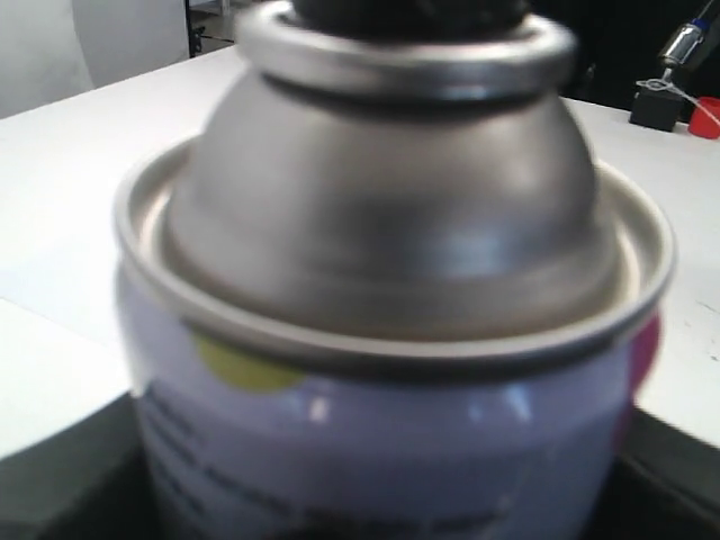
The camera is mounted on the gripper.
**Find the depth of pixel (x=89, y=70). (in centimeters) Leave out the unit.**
70.9

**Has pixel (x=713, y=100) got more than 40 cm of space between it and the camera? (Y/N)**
Y

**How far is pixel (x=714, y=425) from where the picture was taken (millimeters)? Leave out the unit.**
263

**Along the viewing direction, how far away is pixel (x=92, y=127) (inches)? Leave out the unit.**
18.7

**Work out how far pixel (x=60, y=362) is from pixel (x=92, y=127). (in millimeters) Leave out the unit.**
275

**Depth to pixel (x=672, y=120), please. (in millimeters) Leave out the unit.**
582

